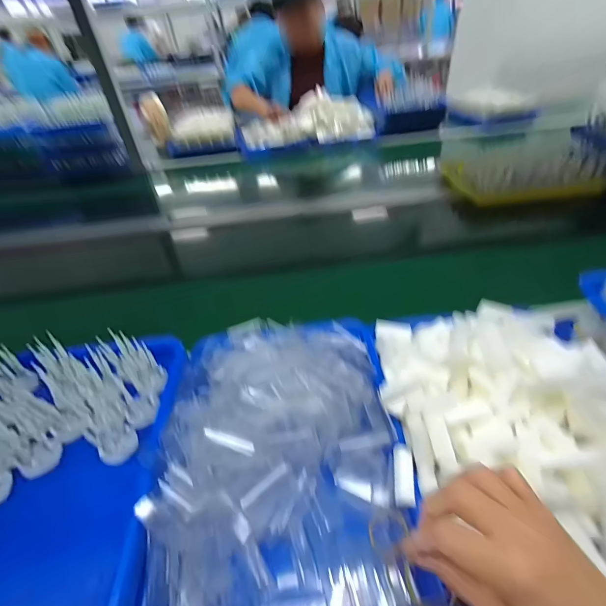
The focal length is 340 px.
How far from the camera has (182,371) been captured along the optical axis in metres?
0.430

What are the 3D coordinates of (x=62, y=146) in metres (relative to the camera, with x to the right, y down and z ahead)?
(-0.729, -0.475, 1.037)

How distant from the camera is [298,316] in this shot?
51.78 inches

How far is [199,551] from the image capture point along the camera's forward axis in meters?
0.292

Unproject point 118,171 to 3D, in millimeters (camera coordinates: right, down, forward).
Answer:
(-563, -401, 1043)

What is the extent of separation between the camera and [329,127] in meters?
1.161

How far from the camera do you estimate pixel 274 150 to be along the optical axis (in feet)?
3.840

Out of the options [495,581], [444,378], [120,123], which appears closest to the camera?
[495,581]

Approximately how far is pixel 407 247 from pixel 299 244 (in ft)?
1.284

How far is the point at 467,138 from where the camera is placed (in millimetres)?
1261

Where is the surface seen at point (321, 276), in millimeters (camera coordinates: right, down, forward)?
(72, -101, 1296)

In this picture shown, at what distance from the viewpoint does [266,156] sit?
1186mm

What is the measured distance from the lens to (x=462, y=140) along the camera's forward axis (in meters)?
1.272

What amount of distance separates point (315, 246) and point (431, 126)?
1.896 feet

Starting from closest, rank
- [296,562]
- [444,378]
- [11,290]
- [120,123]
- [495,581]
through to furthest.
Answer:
[495,581] → [296,562] → [444,378] → [11,290] → [120,123]

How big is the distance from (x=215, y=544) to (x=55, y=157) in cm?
120.4

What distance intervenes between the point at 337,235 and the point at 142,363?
941 millimetres

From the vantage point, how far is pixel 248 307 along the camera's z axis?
4.207ft

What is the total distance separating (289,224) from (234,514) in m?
1.073

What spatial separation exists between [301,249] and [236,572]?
1.089 m

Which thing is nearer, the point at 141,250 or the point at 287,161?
the point at 141,250

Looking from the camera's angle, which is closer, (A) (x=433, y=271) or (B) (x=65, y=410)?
(B) (x=65, y=410)

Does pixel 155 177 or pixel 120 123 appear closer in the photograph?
pixel 120 123
